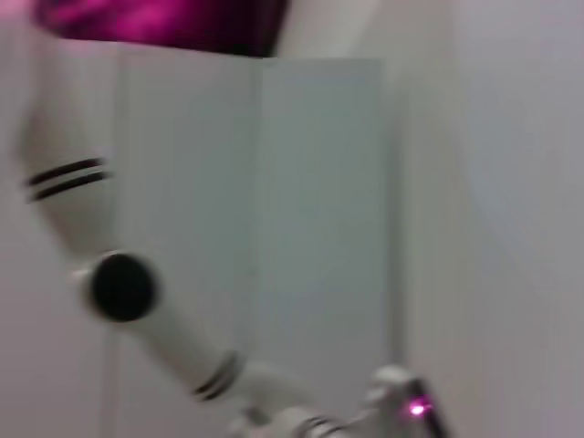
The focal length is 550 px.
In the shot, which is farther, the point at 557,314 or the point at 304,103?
the point at 304,103

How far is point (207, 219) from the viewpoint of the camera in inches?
43.19

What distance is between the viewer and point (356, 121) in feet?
3.771

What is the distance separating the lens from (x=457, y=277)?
0.927 m

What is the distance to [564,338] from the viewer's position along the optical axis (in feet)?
2.298

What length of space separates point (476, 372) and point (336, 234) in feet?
1.276

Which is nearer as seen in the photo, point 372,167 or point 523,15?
point 523,15

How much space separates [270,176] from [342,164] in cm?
15.1

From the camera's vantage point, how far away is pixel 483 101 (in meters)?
0.897

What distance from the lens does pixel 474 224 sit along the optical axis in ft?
2.932

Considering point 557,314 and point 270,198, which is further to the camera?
point 270,198

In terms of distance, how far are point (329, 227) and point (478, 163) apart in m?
0.338

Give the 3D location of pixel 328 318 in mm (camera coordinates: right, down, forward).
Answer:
(60, 195, 1107)

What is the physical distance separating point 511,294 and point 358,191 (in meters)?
0.418

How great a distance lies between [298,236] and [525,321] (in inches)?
18.74

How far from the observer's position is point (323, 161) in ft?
3.708

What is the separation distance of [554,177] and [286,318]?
1.865ft

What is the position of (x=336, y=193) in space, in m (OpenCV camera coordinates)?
(0.078, -0.055, 1.129)

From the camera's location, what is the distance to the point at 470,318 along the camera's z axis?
0.886 m

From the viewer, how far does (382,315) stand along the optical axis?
1.116 m

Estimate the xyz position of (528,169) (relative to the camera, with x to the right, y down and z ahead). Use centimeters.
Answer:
(32.4, -7.2, 78.4)
